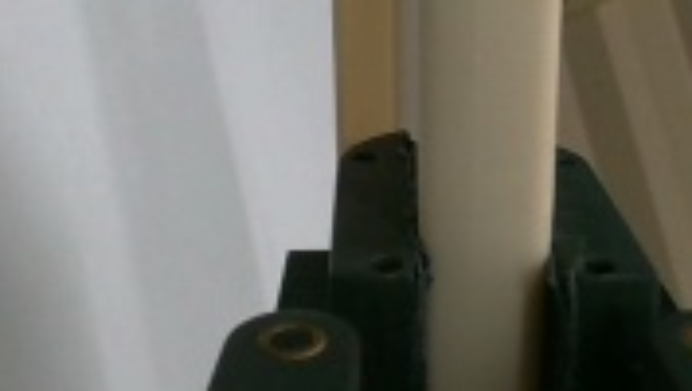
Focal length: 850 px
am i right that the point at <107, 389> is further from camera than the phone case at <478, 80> Yes.
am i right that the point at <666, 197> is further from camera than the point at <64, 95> Yes.
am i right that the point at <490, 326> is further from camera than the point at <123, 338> No.
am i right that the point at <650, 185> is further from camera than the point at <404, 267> Yes.
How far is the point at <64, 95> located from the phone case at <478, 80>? 6.0 inches.
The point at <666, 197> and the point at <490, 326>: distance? 56.5 inches.
